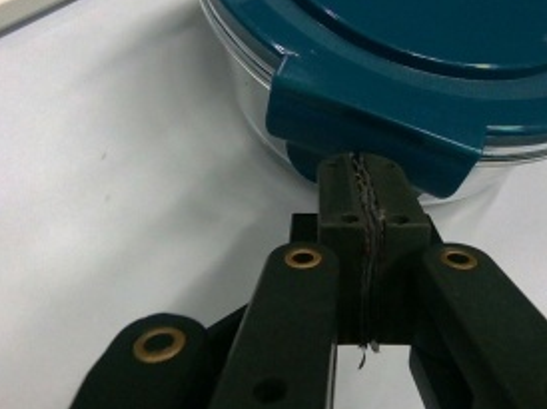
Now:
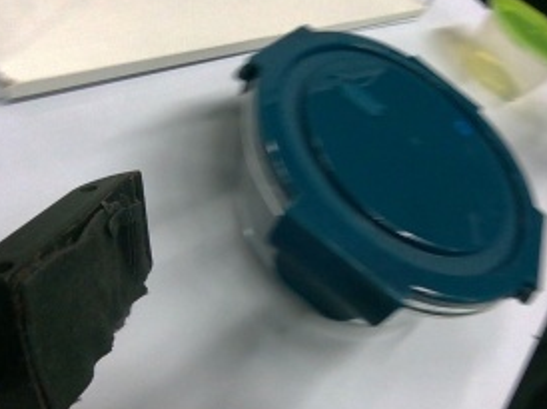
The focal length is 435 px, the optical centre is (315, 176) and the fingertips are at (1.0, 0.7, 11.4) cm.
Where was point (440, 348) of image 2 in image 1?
[535, 208]
